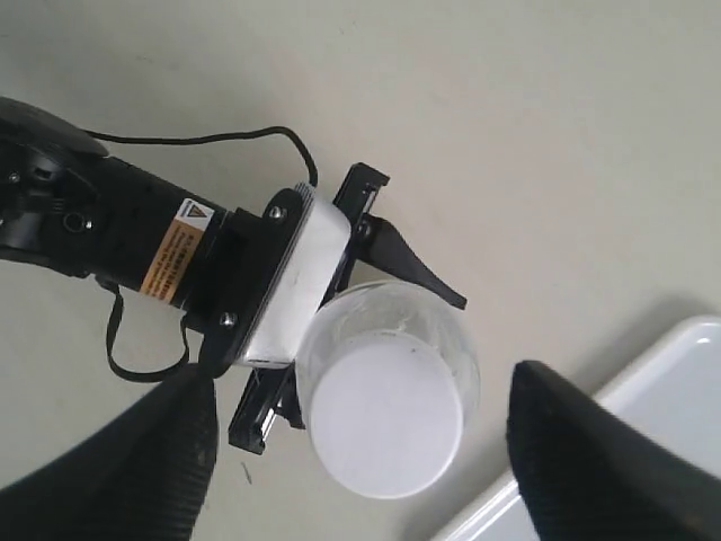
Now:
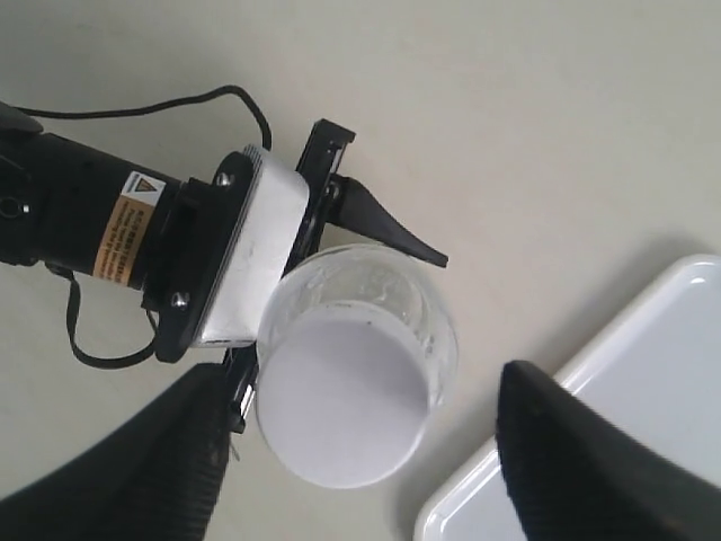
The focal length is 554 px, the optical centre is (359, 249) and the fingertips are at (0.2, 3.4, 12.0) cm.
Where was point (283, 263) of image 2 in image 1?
[322, 293]
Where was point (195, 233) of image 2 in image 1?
[245, 260]
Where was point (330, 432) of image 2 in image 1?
[374, 440]
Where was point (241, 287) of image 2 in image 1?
[284, 313]
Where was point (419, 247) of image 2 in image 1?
[441, 287]
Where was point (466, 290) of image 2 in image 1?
[485, 331]
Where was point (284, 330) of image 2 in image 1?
[327, 354]
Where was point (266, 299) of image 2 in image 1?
[306, 325]
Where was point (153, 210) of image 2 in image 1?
[202, 235]
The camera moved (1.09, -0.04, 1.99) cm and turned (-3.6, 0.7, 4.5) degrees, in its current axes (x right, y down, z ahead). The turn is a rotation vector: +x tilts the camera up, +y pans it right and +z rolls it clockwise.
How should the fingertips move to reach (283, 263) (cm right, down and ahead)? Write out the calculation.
Match in image 1: (322, 293)
Lens distortion: small
With the camera's turn undone = (322, 293) rotated by (3.6, -0.7, -4.5) degrees = (318, 261)
Parallax in x = 318 - 283 = 35 px
Pixels from centre = 318 - 359 = -41 px
Depth = (focal length * move right - pixels from centre * move ahead) / parallax = (554 * 1.09 - (-41) * 1.99) / 35 = (603.86 - (-81.59)) / 35 = 685.45 / 35 = 19.6 cm
Right of the camera = (x - centre x) * depth / focal length = (283 - 359) * 19.6 / 554 = -2.7 cm
Down from the camera = (y - centre y) * depth / focal length = (263 - 249) * 19.6 / 554 = 0.5 cm
Offset = (right, down, depth) - fingertips = (-2.7, 0.5, 19.6) - (0.2, 3.4, 12.0) = (-2.9, -2.9, 7.6) cm
Is that point where the fingertips would close? no
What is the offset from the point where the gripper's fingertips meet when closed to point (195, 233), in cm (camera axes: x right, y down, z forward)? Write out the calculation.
Match in image 1: (245, 260)
Lens distortion: small
With the camera's turn undone = (245, 260) rotated by (3.6, -0.7, -4.5) degrees = (238, 234)
Parallax in x = 238 - 195 = 43 px
Pixels from centre = 238 - 359 = -121 px
Depth = (focal length * move right - pixels from centre * move ahead) / parallax = (554 * 1.09 - (-121) * 1.99) / 43 = (603.86 - (-240.79)) / 43 = 844.65 / 43 = 19.6 cm
Right of the camera = (x - centre x) * depth / focal length = (195 - 359) * 19.6 / 554 = -5.8 cm
Down from the camera = (y - centre y) * depth / focal length = (233 - 249) * 19.6 / 554 = -0.6 cm
Offset = (right, down, depth) - fingertips = (-5.8, -0.6, 19.6) - (0.2, 3.4, 12.0) = (-6.0, -4.0, 7.6) cm
Is that point where the fingertips would close? no
